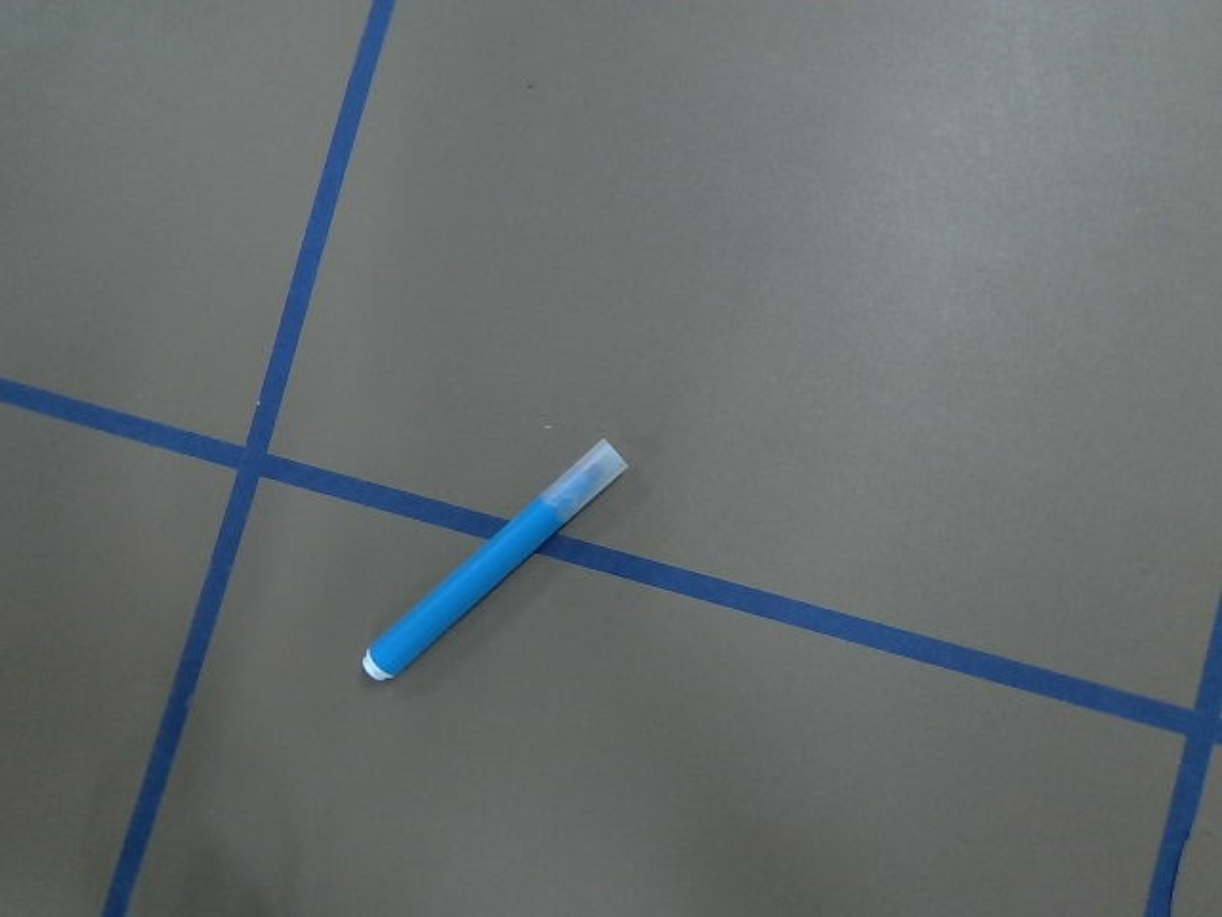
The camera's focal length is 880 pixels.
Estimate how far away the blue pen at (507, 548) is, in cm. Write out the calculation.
Physical size: about 13.1 cm
Edge pixels: (369, 673), (615, 451)
Size in pixels = sqrt((615 - 369)^2 + (673 - 451)^2) = 331 px
Distance = focal length * physical size / size in pixels = 880 * 13.1 / 331 = 34.8 cm
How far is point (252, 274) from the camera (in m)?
0.381
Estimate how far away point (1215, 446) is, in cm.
34.3
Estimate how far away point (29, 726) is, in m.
0.371
